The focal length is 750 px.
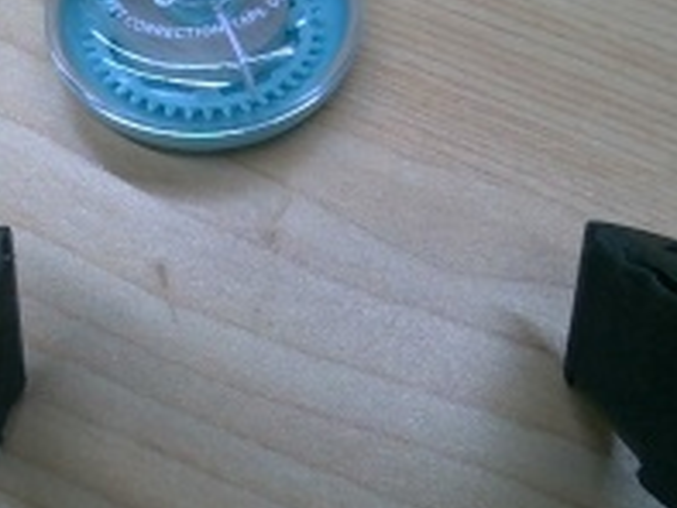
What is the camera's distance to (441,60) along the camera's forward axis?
0.13 m

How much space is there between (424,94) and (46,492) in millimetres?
86

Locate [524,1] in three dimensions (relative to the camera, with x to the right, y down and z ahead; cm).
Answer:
(3.4, -4.7, 14.3)

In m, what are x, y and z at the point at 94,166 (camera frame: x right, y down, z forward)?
(-0.039, -0.014, 0.116)

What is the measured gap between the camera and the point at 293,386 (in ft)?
0.34

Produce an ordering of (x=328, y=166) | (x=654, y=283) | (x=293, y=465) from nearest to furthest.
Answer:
(x=654, y=283)
(x=293, y=465)
(x=328, y=166)

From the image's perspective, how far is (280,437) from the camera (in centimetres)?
10.1

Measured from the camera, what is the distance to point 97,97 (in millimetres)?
111

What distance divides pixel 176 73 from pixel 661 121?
0.268 feet

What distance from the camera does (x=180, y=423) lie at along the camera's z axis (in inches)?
3.93

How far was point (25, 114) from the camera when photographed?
118 millimetres

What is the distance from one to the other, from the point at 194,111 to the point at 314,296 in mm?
35

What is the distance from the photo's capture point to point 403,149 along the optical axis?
12.4 cm

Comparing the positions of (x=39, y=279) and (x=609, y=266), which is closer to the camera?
(x=609, y=266)

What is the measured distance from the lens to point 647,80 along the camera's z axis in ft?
0.45

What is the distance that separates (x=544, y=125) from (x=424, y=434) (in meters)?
0.06

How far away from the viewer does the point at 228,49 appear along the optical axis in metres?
0.12

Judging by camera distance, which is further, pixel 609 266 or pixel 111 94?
pixel 111 94

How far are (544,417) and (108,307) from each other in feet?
0.20

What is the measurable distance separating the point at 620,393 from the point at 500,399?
0.080ft

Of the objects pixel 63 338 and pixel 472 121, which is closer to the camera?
pixel 63 338

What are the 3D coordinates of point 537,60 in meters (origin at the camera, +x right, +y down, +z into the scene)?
(0.035, -0.035, 0.137)

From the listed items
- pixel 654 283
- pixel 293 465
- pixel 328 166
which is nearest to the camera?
pixel 654 283
